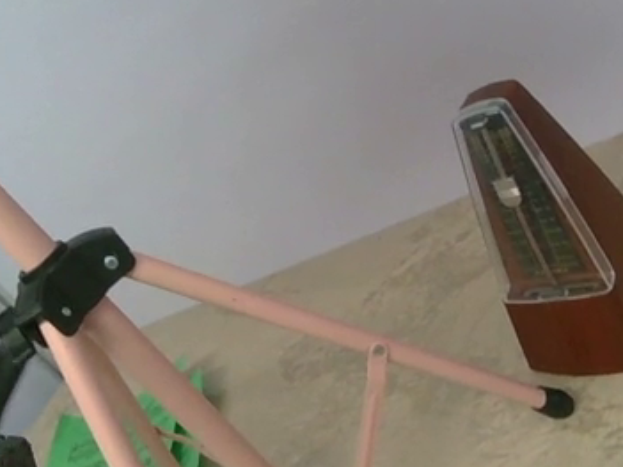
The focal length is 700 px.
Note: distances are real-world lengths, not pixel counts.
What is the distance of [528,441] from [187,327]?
55.7 centimetres

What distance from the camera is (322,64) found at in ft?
2.329

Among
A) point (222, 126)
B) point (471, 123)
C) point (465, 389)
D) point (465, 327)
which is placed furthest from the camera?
point (222, 126)

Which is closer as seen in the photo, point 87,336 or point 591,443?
point 87,336

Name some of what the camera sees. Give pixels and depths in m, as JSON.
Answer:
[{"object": "tripod legs", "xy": [316, 325], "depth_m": 0.377}]

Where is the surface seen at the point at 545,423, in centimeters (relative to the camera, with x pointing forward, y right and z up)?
(45.8, 15.8, -12.8)

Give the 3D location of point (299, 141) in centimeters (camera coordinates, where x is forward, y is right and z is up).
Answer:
(77.1, -1.3, 10.2)

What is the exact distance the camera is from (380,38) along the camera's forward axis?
2.229ft

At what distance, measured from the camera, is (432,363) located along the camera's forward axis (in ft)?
1.331

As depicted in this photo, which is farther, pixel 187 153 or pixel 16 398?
pixel 16 398

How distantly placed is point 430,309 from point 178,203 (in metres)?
0.369

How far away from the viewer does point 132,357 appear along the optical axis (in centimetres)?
33.6

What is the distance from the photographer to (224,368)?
777 mm

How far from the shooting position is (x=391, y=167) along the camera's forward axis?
763mm

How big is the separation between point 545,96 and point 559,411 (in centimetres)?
34.5

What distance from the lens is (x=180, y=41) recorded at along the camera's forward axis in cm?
73.2

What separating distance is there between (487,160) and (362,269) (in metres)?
0.353

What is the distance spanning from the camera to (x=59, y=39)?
763 millimetres
